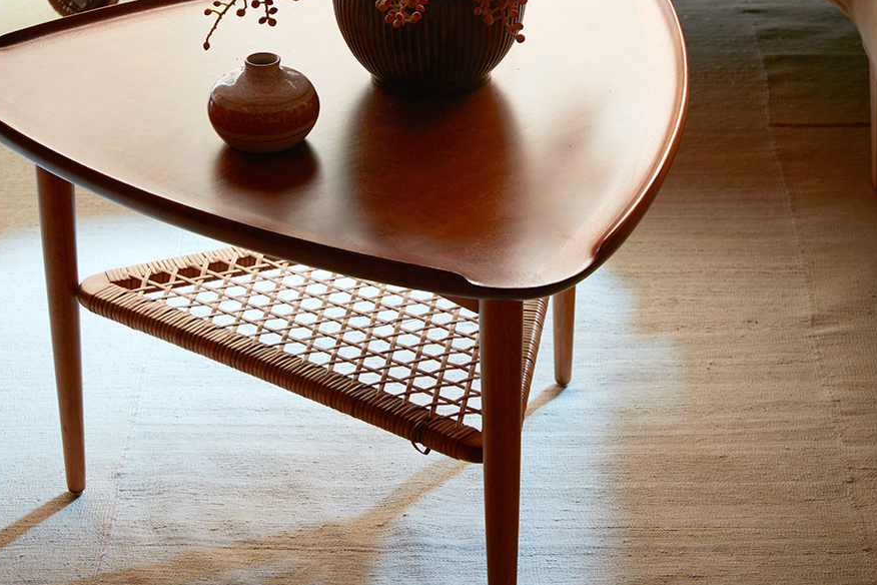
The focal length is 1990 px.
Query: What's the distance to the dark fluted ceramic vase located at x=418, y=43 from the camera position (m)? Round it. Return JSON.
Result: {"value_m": 1.9}
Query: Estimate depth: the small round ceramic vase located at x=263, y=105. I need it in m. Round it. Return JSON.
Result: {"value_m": 1.9}
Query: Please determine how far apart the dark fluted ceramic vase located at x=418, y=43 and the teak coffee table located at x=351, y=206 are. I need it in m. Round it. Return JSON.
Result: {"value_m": 0.2}
